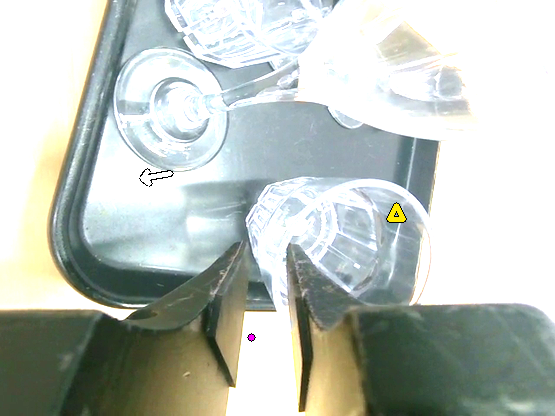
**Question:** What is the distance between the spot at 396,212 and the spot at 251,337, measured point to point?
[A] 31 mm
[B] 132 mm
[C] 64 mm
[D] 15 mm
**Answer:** [B]

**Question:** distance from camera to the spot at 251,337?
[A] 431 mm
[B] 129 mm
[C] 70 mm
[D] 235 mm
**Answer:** [D]

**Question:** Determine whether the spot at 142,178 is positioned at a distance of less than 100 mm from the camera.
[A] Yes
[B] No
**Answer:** [B]

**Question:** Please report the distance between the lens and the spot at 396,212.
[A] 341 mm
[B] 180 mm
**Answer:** [B]

